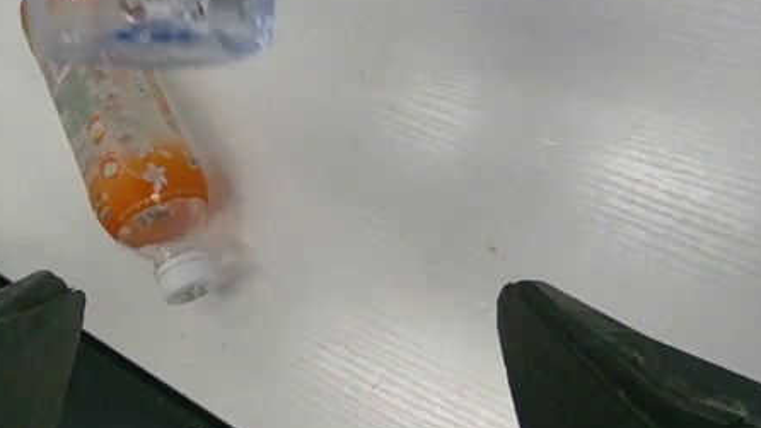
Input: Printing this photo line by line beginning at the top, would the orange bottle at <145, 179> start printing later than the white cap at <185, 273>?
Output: no
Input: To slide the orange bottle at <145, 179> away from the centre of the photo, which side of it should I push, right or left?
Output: right
